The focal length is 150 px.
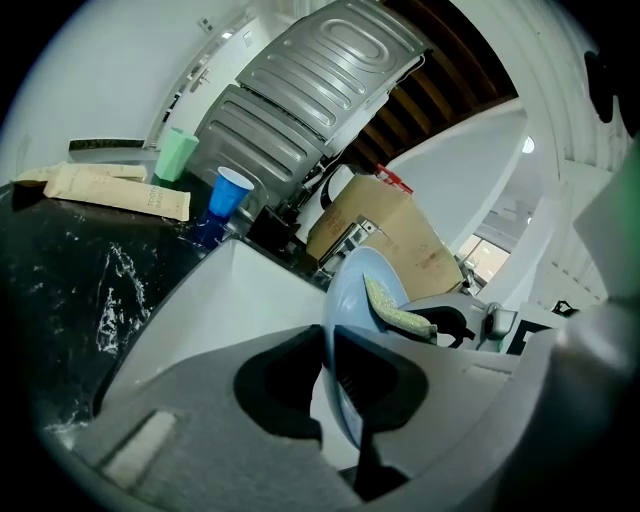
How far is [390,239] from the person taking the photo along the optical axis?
0.406 m

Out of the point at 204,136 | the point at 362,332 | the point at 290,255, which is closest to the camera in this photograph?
the point at 362,332

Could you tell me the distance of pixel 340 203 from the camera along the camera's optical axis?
68.6cm

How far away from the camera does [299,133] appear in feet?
1.536

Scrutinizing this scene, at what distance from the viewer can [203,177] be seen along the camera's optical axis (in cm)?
48.7

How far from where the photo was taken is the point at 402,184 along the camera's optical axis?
55.3 cm

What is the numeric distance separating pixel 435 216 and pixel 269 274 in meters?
1.087

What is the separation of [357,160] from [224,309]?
237.1cm

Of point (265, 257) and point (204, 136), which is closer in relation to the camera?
point (265, 257)

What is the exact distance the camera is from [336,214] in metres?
0.645

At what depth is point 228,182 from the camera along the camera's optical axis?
0.214 metres

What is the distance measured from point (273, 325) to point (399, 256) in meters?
0.400

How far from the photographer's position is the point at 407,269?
46.3 cm

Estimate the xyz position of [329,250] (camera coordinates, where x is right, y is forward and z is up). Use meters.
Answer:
(0.019, 0.376, 0.004)

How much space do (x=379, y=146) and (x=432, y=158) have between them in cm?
68.5

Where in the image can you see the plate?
(354, 291)

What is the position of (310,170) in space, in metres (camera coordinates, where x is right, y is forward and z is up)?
(-0.044, 0.535, 0.312)

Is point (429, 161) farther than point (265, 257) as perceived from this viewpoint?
Yes
